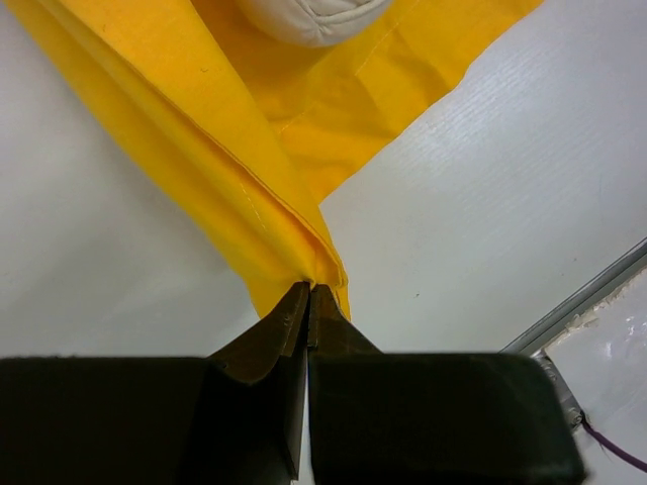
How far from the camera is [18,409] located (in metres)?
0.032

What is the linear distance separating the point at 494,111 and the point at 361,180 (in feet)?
0.265

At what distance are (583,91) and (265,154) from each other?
18.5 centimetres

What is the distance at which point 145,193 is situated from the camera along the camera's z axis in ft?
0.628

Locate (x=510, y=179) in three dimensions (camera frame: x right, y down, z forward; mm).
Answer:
(106, -40, 227)

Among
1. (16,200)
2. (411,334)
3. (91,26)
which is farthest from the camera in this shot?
(411,334)

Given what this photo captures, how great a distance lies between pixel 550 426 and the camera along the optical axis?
0.031 m

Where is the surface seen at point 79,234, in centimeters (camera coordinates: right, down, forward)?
(-12.2, -0.6, 19.3)

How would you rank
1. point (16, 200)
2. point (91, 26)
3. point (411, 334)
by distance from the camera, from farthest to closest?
point (411, 334) → point (16, 200) → point (91, 26)

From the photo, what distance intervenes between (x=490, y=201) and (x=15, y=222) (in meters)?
0.248

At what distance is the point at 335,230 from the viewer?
216 millimetres

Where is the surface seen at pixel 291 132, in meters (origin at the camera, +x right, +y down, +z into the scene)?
(-0.017, -0.056, 0.191)

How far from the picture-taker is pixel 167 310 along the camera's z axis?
8.54 inches

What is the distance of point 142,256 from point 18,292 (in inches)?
2.52

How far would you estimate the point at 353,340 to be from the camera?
0.090 m

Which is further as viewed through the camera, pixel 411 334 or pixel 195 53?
pixel 411 334

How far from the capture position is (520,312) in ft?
0.869

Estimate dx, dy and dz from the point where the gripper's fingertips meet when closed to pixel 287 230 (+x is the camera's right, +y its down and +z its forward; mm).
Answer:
(-9, -23, 3)

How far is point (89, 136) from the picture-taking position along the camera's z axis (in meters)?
0.177

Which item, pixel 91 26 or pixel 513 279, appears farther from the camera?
pixel 513 279

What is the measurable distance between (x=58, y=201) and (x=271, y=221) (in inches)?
4.43

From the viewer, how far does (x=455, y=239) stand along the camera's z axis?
0.234 metres

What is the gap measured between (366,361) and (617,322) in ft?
1.090

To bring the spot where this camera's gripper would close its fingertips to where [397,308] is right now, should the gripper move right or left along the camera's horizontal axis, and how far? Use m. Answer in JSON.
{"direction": "right", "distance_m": 0.050}

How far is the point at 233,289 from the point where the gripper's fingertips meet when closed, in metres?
0.083

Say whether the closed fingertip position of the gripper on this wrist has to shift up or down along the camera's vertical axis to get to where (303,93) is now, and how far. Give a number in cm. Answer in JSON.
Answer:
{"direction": "up", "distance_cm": 8.9}
